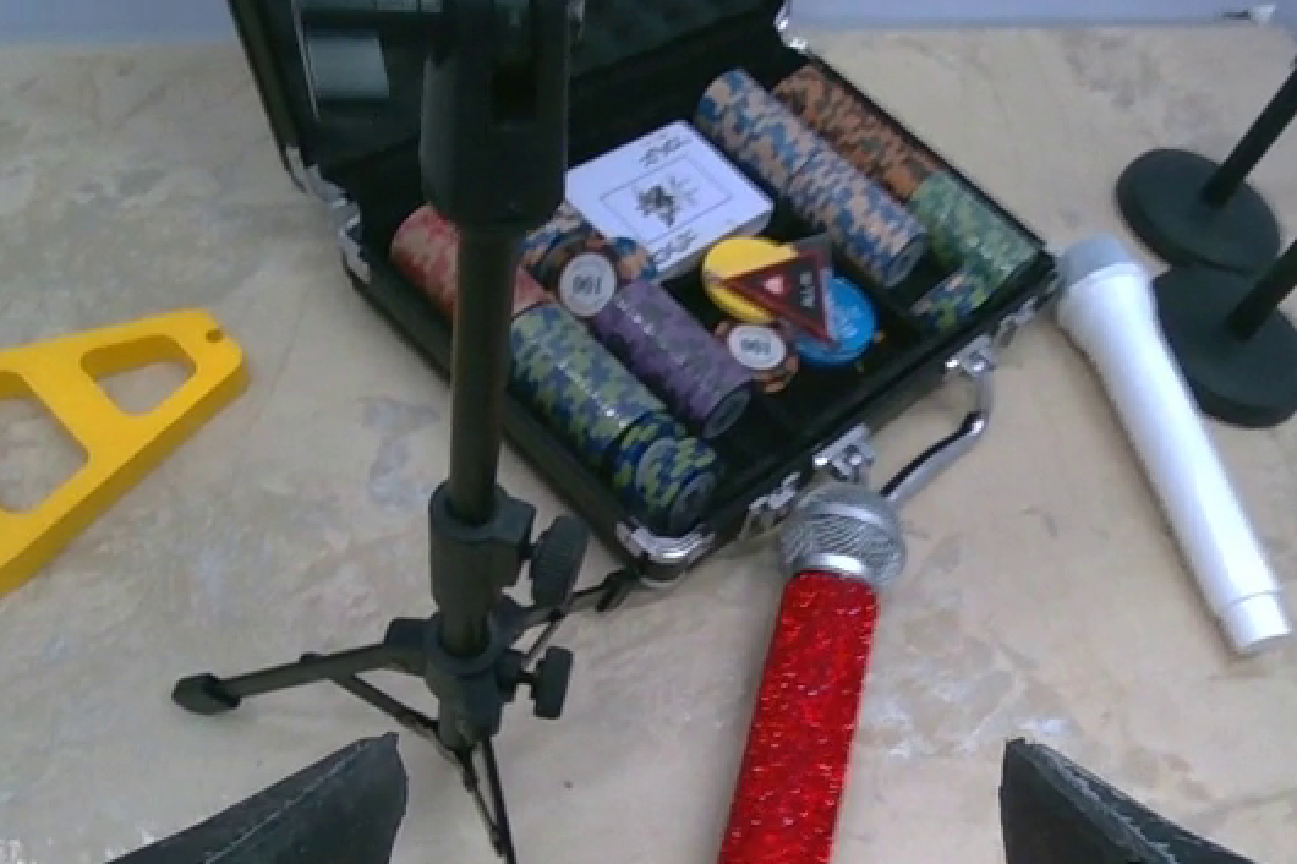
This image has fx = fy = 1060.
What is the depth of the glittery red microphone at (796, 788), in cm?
37.4
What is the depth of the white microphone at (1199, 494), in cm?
54.0
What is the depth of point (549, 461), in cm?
41.4
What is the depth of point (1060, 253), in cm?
61.0
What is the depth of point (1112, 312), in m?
0.534
